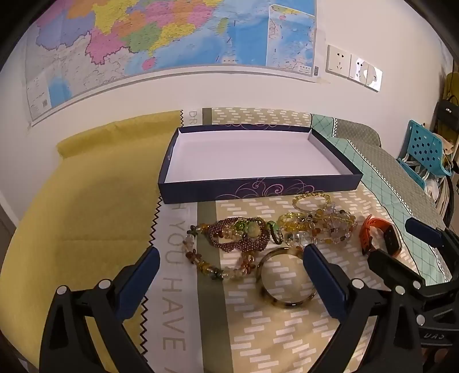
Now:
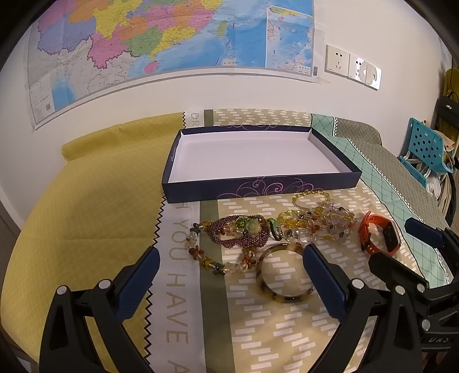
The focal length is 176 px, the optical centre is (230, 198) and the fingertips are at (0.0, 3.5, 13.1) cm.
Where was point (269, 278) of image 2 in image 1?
[269, 284]
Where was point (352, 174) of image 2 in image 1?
[353, 176]
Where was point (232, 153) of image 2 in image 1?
[231, 153]
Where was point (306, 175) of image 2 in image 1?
[307, 177]
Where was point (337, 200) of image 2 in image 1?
[337, 203]
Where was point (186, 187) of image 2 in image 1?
[183, 188]
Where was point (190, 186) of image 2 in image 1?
[187, 186]
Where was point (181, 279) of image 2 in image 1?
[178, 283]
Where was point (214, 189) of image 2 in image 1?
[212, 190]
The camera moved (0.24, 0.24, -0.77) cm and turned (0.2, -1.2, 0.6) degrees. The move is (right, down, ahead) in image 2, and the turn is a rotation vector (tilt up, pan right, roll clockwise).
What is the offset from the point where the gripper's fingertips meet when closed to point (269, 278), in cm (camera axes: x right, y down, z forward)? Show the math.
In image 1: (269, 284)
Lens distortion: too large to triangulate
Depth ≈ 15.0 cm
Right of the camera ≈ 3.7 cm
Down from the camera ≈ 7.5 cm
Offset = (right, down, depth) - fingertips = (3.7, 7.5, 15.0) - (0.0, 3.5, 13.1) = (3.7, 4.0, 1.9) cm
Between the fingers? no
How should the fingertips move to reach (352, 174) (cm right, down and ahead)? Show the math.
In image 1: (353, 176)
Lens distortion: too large to triangulate
Depth ≈ 22.1 cm
Right of the camera ≈ 18.7 cm
Down from the camera ≈ -3.6 cm
Offset = (right, down, depth) - fingertips = (18.7, -3.6, 22.1) - (0.0, 3.5, 13.1) = (18.7, -7.1, 9.0) cm
Between the fingers? no
